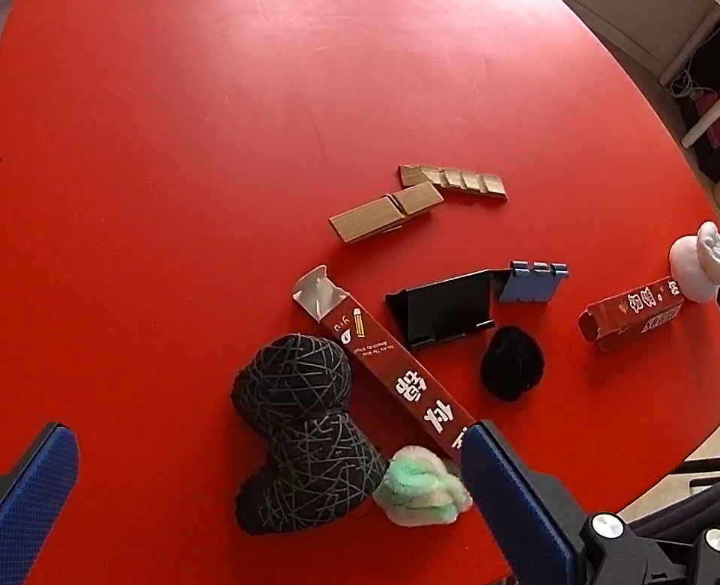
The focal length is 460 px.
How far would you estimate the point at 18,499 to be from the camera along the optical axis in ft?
0.219

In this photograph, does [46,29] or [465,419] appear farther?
[46,29]

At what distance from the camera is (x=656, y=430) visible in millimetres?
202

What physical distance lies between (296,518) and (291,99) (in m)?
0.193

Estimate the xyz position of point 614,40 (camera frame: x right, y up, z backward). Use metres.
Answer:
(1.224, 1.118, -1.644)

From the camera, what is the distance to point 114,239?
0.161 meters

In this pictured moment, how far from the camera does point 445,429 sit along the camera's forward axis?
0.498 ft

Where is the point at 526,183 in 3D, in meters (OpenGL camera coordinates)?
(0.095, 0.060, -0.243)

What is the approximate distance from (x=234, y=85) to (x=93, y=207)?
3.90 inches

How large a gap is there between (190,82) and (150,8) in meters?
0.086

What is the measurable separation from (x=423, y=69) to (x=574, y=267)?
0.148 m

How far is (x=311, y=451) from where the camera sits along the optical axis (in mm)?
116

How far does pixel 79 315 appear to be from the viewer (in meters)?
0.144

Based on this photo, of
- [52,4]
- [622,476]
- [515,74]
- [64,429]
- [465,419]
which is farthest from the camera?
[515,74]

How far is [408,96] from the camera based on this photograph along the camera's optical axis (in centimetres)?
24.6

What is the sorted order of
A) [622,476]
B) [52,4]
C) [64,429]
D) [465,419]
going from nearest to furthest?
[64,429], [465,419], [622,476], [52,4]

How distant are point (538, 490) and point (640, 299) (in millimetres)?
173

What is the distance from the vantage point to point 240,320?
0.163 metres

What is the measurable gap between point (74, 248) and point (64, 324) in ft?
0.107

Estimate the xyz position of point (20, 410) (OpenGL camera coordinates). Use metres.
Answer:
(-0.115, -0.041, -0.123)

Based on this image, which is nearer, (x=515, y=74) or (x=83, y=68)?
(x=83, y=68)

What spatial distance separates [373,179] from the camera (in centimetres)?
21.0
